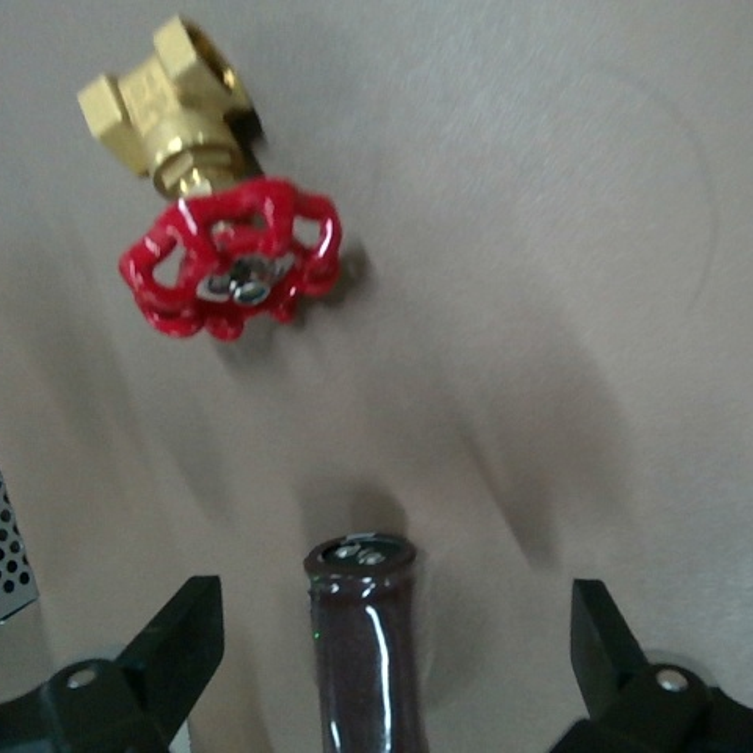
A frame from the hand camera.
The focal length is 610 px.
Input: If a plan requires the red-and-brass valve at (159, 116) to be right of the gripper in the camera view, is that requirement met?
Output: No
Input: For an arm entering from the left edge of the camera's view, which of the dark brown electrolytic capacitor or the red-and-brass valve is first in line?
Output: The red-and-brass valve
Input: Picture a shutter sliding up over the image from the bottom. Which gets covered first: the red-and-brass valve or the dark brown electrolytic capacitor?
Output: The dark brown electrolytic capacitor
